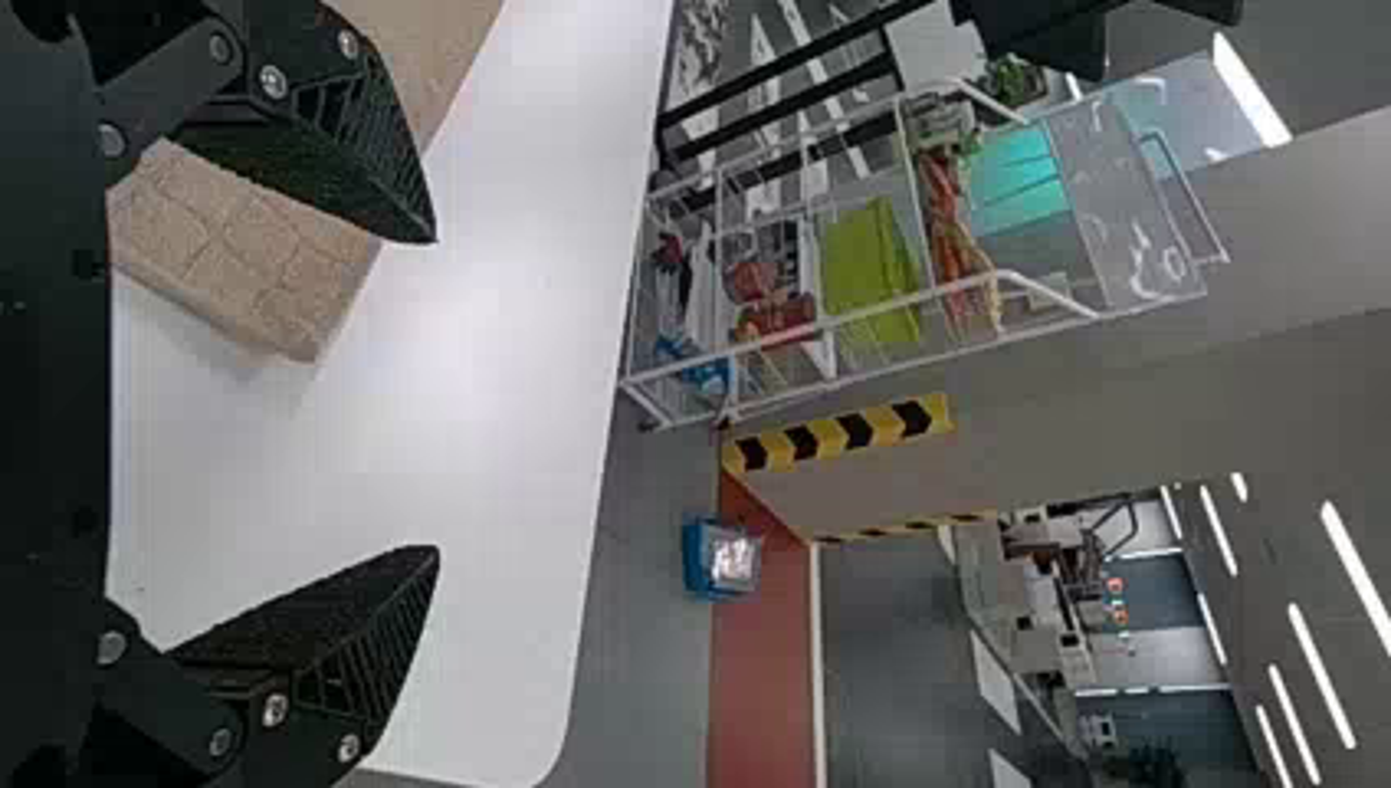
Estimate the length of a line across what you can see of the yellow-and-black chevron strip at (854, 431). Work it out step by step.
Actual size ≈ 81.0 cm
Opposite edges: (722, 461), (950, 411)
Size in pixels = √((950 − 722)² + (461 − 411)²) = 233 px
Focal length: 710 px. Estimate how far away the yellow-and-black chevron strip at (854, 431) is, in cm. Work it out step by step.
Depth = focal length × actual size ÷ size in pixels = 710 × 81.0 ÷ 233 = 246.8 cm
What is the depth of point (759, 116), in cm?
269.0
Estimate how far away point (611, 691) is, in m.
1.732
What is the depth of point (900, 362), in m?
1.820
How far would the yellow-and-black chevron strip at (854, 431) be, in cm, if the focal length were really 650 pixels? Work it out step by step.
Depth = focal length × actual size ÷ size in pixels = 650 × 81.0 ÷ 233 = 226.0 cm
